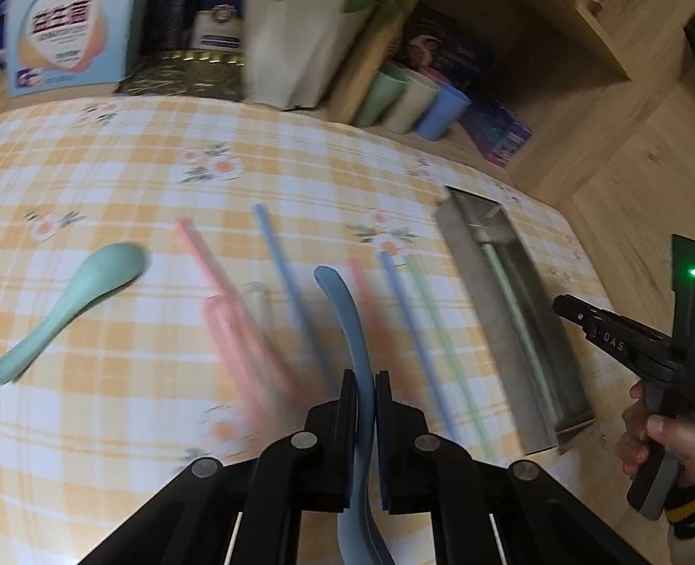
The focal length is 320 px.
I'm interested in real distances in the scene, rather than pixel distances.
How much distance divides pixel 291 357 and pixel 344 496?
0.467 ft

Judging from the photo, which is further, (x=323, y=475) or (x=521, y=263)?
(x=521, y=263)

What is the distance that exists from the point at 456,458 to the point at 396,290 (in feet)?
0.673

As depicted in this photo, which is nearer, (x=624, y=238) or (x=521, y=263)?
(x=521, y=263)

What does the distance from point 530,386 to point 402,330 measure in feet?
0.383

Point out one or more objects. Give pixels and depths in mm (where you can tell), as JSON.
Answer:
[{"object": "blue spoon", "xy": [354, 346]}, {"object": "pink spoon", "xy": [233, 346], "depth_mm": 191}, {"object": "steel tray", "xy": [477, 283], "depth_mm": 285}, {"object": "mint spoon", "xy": [71, 304]}, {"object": "checked tablecloth", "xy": [105, 168], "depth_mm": 221}]

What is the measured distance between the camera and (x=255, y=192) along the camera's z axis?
0.888ft

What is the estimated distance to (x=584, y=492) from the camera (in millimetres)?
218

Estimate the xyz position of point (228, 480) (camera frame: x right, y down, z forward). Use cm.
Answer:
(-3.1, 5.0, 6.7)

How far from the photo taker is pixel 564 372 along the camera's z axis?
0.263 meters

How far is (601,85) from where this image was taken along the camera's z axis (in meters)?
0.378

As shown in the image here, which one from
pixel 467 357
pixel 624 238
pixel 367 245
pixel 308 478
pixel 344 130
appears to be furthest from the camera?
pixel 624 238

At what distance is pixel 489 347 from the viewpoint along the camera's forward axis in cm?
27.1

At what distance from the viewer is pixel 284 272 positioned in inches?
9.29

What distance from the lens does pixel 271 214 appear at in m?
0.263

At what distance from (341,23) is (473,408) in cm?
43.3

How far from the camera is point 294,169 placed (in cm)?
30.8

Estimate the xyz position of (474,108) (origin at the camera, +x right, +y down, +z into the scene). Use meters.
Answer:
(0.292, -0.413, 0.637)
